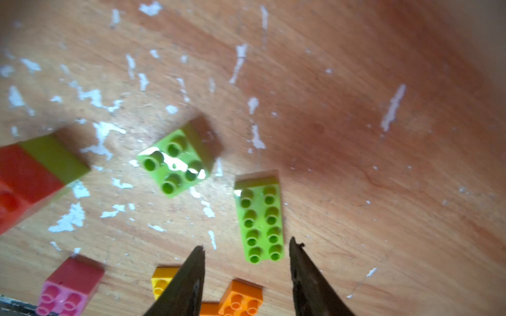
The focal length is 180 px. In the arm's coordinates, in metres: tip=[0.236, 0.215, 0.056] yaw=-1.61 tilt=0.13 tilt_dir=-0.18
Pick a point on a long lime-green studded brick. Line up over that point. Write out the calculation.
Long lime-green studded brick: at (260, 221)
Going straight down, the gripper lands at: (248, 215)
Error right in the picture ≈ 0.008 m
Error up in the picture ≈ -0.008 m
Picture right, in the arm's axes = (cos(yaw), sin(yaw)) = (cos(-1.61), sin(-1.61)) = (-0.039, -0.999)
Picture up, in the arm's axes = (-sin(yaw), cos(yaw)) = (0.999, -0.039)
Move = error right * picture right + error up * picture up = 0.008 * (-0.039, -0.999) + (-0.008) * (0.999, -0.039) = (-0.008, -0.008) m
Goal = tip + move = (0.236, 0.215) + (-0.008, -0.008) = (0.228, 0.207) m
Distance to move = sqrt((-0.008)^2 + (-0.008)^2) = 0.011 m
Already lined up (within 0.02 m)? 0.011 < 0.02, so yes
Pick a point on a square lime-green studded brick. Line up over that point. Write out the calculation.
Square lime-green studded brick: at (175, 161)
Going straight down, the gripper lands at: (248, 215)
Error right in the picture ≈ -0.043 m
Error up in the picture ≈ 0.041 m
Picture right, in the arm's axes = (cos(yaw), sin(yaw)) = (cos(-1.61), sin(-1.61)) = (-0.039, -0.999)
Picture up, in the arm's axes = (-sin(yaw), cos(yaw)) = (0.999, -0.039)
Move = error right * picture right + error up * picture up = -0.043 * (-0.039, -0.999) + 0.041 * (0.999, -0.039) = (0.043, 0.041) m
Goal = tip + move = (0.236, 0.215) + (0.043, 0.041) = (0.279, 0.256) m
Distance to move = sqrt(0.043^2 + 0.041^2) = 0.059 m
Already lined up (within 0.02 m)? 0.059 >= 0.02, so no
